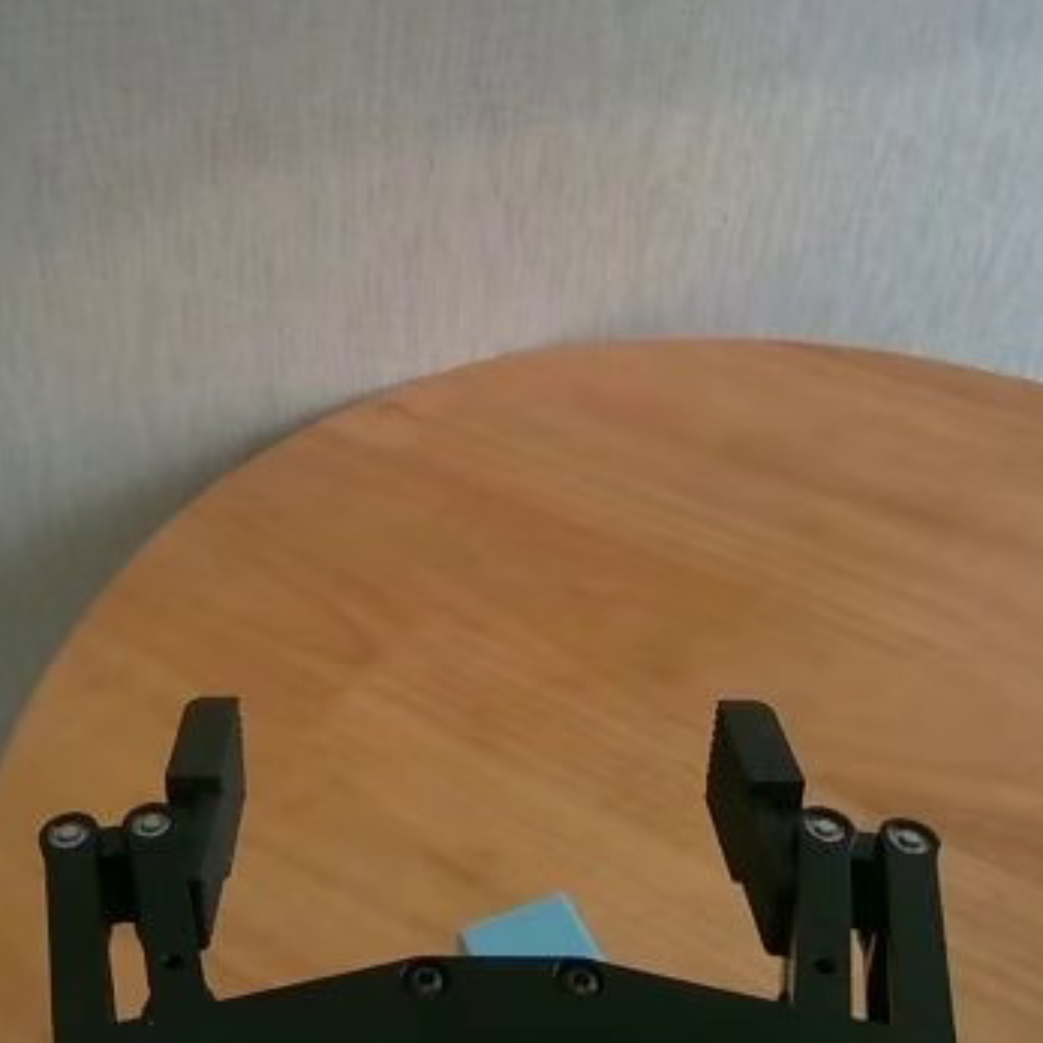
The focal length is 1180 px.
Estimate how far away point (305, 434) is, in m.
0.53
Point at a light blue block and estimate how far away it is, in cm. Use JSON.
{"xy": [542, 933], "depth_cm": 29.6}
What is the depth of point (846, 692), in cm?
40.9
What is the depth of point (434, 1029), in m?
0.10
